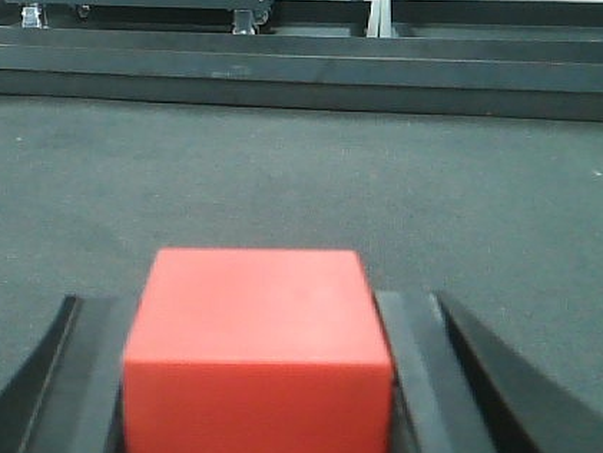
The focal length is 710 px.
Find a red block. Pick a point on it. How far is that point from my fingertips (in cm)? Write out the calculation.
Where the fingertips would meet: at (247, 325), depth ~ 12.0 cm
Red block: at (258, 372), depth ~ 8.6 cm
Forward = object depth - fingertip depth = 8.6 - 12.0 = -3.4 cm
Right of the fingertips ~ 0.1 cm
Down from the fingertips ~ -0.3 cm
Distance = sqrt(forward**2 + right**2 + down**2) = sqrt((-3.4)**2 + 0.1**2 + (-0.3)**2) = 3.4 cm
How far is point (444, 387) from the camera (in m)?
0.09
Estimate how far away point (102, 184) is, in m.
0.79
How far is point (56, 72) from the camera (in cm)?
106.4
